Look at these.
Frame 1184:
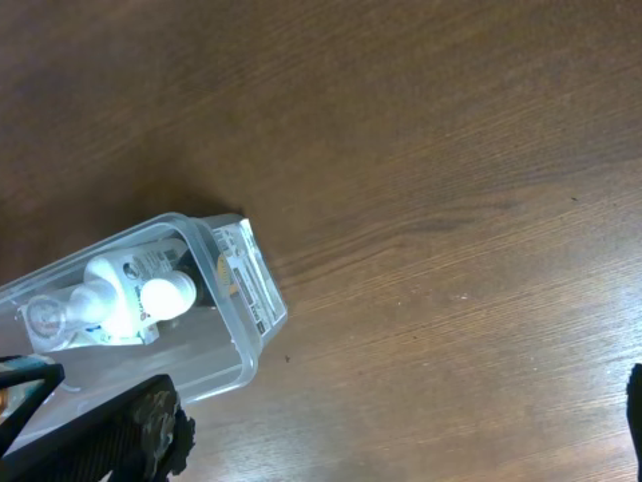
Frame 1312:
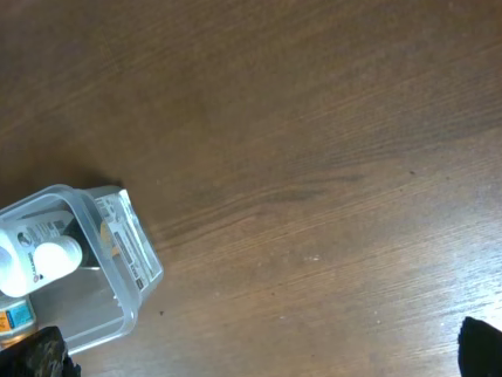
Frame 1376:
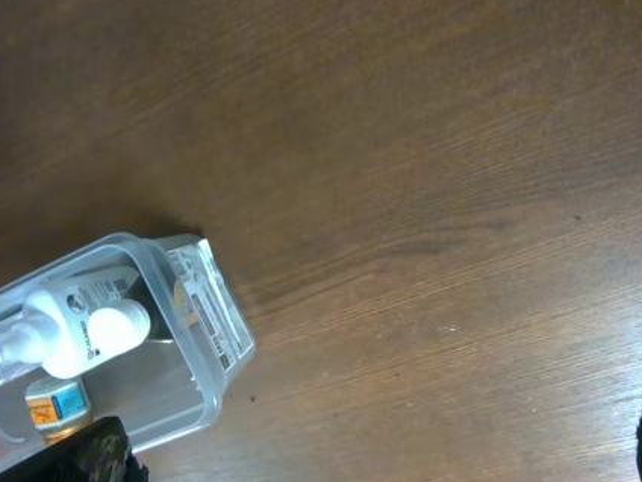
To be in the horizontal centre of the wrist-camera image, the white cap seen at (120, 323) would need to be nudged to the right.
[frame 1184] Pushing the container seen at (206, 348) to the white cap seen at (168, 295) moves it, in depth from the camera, closer
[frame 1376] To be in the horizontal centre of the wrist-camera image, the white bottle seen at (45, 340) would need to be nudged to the right.
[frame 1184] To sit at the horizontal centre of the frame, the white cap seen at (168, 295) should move right.
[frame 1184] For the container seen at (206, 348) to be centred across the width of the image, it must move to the right.
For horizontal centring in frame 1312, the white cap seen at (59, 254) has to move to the right.
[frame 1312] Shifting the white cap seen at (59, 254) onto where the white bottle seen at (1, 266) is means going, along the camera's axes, 0.05 metres to the left, 0.01 metres down and 0.01 metres forward.
